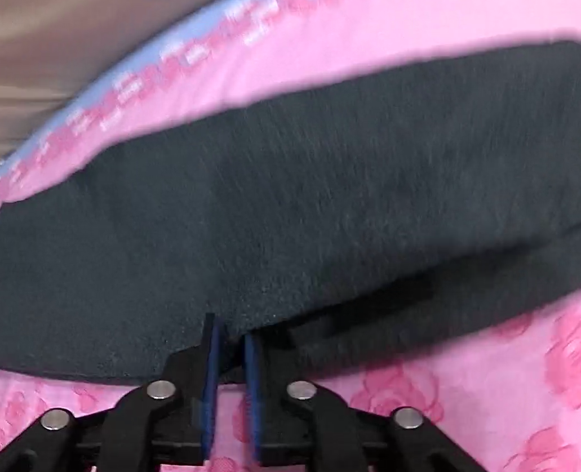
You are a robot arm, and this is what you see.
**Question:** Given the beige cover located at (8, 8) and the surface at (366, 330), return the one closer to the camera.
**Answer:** surface at (366, 330)

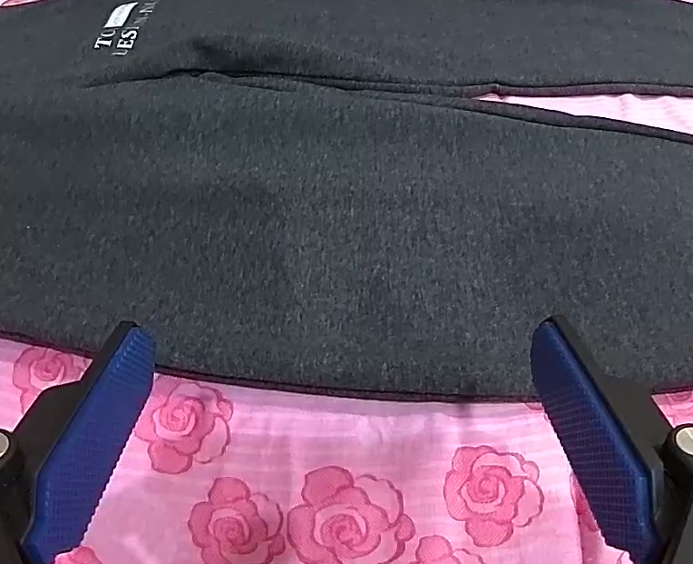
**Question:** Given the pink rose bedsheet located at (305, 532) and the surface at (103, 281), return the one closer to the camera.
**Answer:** pink rose bedsheet located at (305, 532)

